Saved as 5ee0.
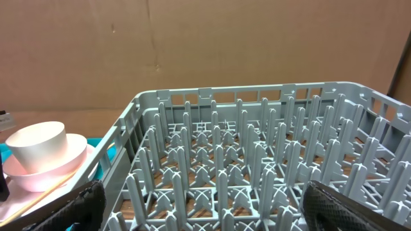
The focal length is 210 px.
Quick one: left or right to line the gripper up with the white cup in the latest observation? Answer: left
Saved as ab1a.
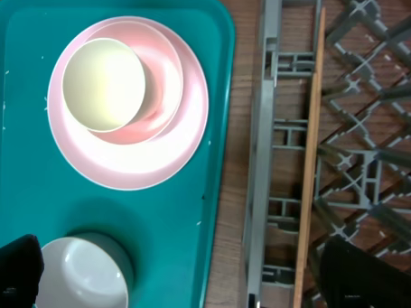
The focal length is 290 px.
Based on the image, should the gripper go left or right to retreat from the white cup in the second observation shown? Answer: right
